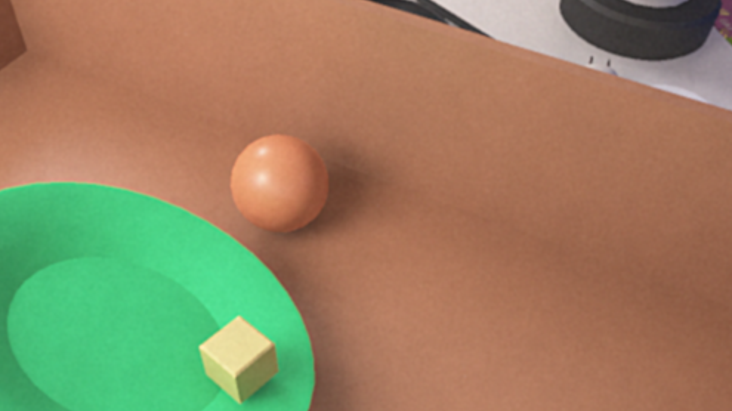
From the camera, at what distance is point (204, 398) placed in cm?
31.8

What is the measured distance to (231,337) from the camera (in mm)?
317

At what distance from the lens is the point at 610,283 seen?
433 millimetres

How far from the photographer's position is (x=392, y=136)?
45.3 cm

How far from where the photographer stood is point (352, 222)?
1.489ft

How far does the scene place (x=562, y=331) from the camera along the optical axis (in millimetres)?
406

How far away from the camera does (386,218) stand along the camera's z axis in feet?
1.504

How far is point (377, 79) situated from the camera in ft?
1.409

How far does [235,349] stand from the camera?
0.313 meters
